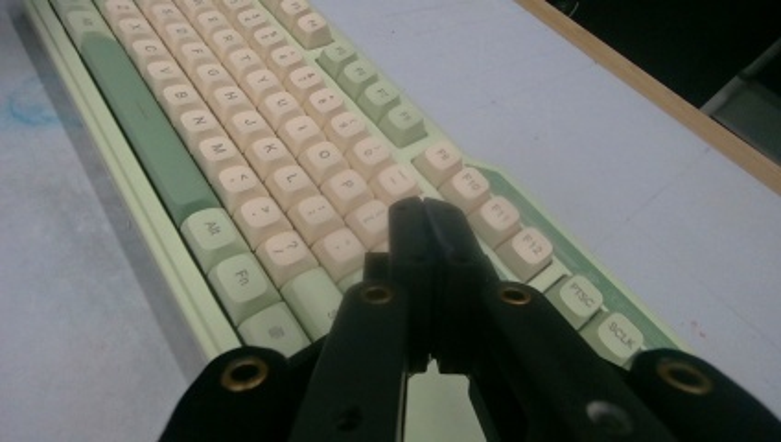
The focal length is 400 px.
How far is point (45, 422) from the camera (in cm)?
12.6
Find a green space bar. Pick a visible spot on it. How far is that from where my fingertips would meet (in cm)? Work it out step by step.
Where the fingertips would meet: pixel (421, 244), depth ≈ 11.2 cm
Green space bar: pixel (185, 194), depth ≈ 15.3 cm
Forward = object depth - fingertip depth = 15.3 - 11.2 = 4.1 cm
Right of the fingertips ≈ -8.7 cm
Down from the fingertips ≈ -1.7 cm
Straight-line distance = √(forward² + right² + down²) = √(4.1² + (-8.7)² + (-1.7)²) = 9.8 cm
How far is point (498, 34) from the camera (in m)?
0.35
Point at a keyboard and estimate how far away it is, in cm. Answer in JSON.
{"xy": [268, 142], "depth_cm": 17.5}
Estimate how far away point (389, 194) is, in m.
0.17
